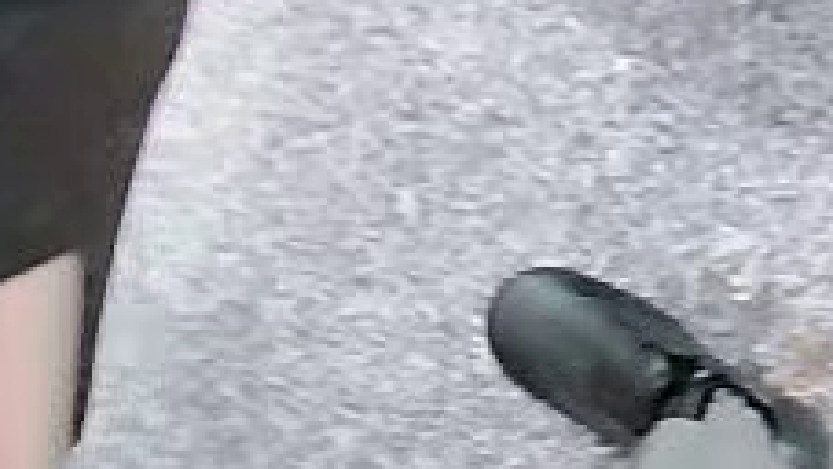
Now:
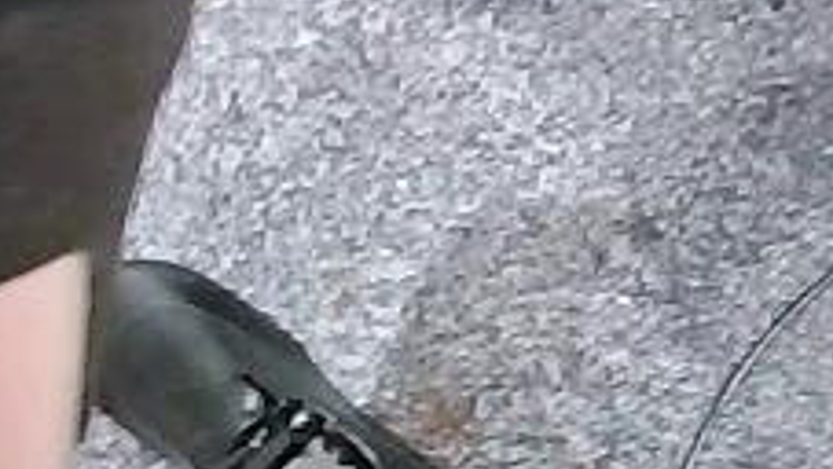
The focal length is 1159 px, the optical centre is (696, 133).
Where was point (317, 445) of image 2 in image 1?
[723, 394]
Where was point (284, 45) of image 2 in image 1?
[606, 73]
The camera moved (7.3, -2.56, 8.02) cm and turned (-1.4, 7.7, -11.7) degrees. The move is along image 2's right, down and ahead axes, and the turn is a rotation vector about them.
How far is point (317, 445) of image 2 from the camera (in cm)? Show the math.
Match in image 1: (723, 394)
Lens distortion: small
With the camera's turn undone = (723, 394) rotated by (1.4, -7.7, 11.7) degrees = (517, 351)
Shift in x = 517 - 317 = 200 px
Pixels from centre = 517 - 696 = -179 px
Depth = (focal length × move right - pixels from centre × move ahead) / shift = (1159 × 7.3 - (-179) × 8.02) / 200 = (8460.7 - (-1435.58)) / 200 = 9896.28 / 200 = 49.5 cm
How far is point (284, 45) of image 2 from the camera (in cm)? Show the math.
Match in image 1: (606, 73)
Lens distortion: small
With the camera's turn undone = (606, 73) rotated by (1.4, -7.7, 11.7) degrees = (465, 10)
Shift in x = 465 - 284 = 181 px
Pixels from centre = 465 - 696 = -231 px
Depth = (focal length × move right - pixels from centre × move ahead) / shift = (1159 × 7.3 - (-231) × 8.02) / 181 = (8460.7 - (-1852.62)) / 181 = 10313.32 / 181 = 57.0 cm
